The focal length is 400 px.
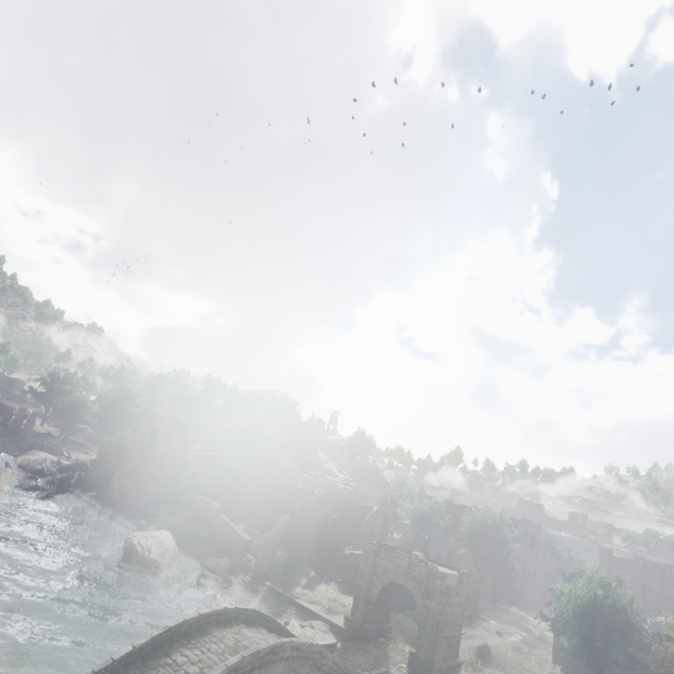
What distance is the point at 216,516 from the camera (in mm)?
42551

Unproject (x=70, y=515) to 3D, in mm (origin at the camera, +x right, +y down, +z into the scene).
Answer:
(-28618, 19533, 42008)

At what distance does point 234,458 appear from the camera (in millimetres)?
62458

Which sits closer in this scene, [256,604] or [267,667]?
[267,667]

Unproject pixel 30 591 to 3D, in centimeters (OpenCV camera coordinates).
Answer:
(-2003, 1685, 2531)

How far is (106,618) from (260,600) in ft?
37.1

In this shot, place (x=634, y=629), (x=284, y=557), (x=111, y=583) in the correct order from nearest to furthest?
(x=634, y=629) → (x=111, y=583) → (x=284, y=557)

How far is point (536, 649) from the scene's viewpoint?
3562cm

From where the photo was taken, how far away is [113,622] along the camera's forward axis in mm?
24881

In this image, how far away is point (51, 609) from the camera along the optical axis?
2384cm

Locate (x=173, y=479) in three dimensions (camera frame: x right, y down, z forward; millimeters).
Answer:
(-20938, 18706, 50285)

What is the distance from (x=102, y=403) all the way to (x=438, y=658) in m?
73.4

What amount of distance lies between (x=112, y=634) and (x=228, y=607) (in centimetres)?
1105

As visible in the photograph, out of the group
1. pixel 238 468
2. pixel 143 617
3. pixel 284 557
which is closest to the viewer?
pixel 143 617

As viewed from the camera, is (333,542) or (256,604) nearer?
(256,604)

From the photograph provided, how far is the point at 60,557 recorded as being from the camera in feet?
107

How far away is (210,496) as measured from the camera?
54404mm

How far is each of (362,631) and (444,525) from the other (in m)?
51.6

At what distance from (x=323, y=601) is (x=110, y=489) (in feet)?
102

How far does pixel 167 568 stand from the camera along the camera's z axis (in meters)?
32.8

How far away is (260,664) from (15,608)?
15.9 m

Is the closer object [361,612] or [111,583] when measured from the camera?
[361,612]

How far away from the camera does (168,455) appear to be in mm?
48906
